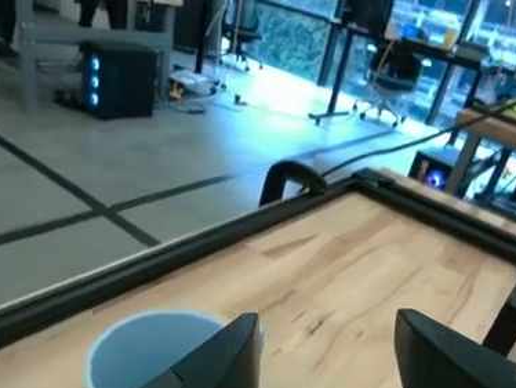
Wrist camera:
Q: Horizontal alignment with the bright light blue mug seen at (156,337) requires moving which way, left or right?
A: Left, that's it.
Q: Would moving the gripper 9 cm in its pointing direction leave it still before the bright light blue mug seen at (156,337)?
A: Yep
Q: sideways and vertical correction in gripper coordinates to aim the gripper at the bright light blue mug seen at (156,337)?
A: Move the gripper 8.6 cm left and 8.2 cm down.
